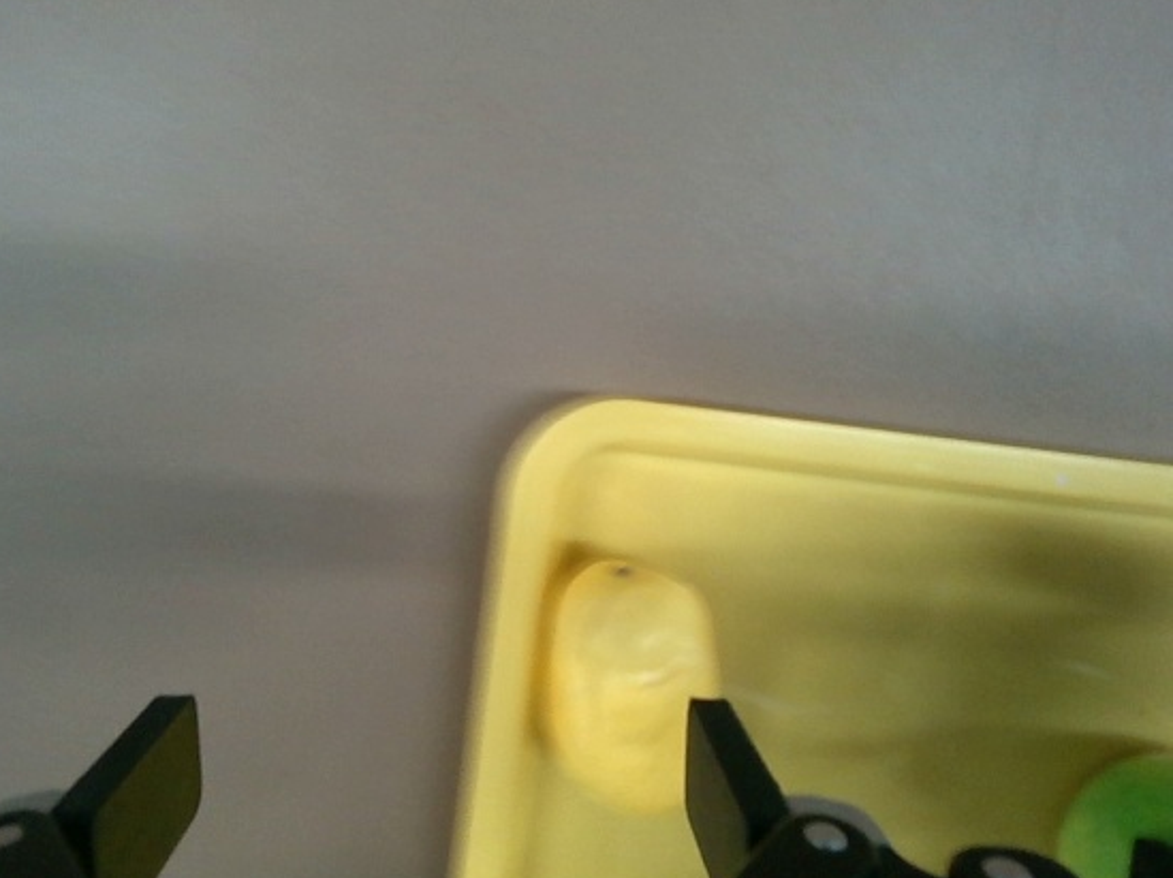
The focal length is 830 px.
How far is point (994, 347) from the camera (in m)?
0.271
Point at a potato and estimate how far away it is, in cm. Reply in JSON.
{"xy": [622, 680], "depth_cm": 25.6}
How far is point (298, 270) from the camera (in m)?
0.276
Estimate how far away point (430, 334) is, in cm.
27.7
